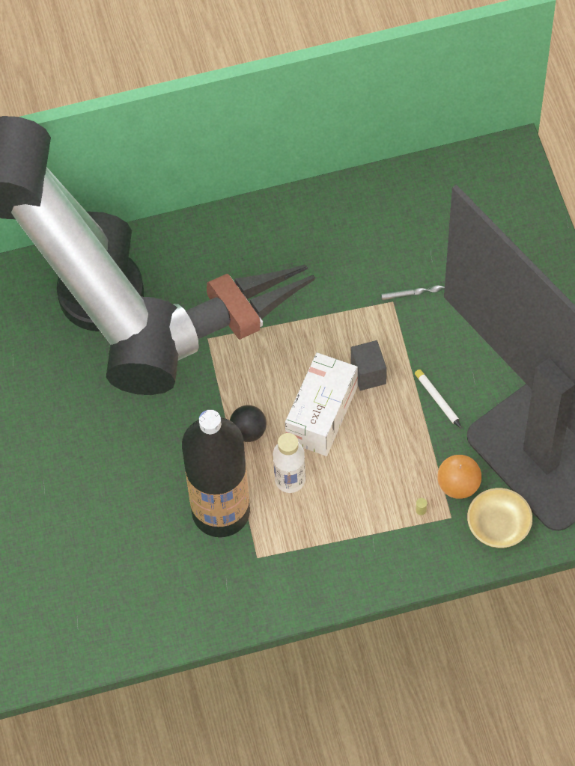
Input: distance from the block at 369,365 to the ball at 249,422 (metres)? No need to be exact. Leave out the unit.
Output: 0.2
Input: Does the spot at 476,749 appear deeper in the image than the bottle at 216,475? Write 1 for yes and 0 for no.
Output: 1
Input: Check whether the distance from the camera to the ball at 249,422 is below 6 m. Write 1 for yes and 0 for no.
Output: 1
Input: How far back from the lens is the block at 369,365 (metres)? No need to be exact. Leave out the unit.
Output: 3.5
